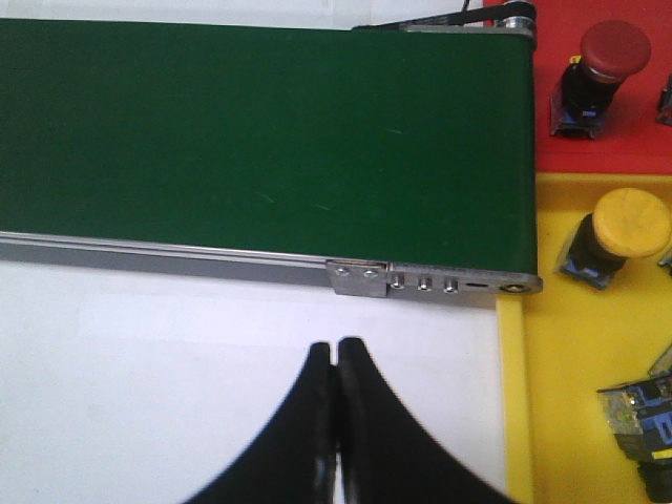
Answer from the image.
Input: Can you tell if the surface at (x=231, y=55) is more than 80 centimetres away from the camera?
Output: No.
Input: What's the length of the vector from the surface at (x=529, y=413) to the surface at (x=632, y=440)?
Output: 5.5 centimetres.
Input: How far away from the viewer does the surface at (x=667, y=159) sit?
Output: 32.3 centimetres.
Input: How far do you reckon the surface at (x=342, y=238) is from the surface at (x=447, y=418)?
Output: 12.9 centimetres.
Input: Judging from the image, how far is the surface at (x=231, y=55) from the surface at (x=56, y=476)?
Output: 28.0 centimetres.
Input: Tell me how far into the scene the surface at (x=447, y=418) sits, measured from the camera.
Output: 31.2 centimetres.
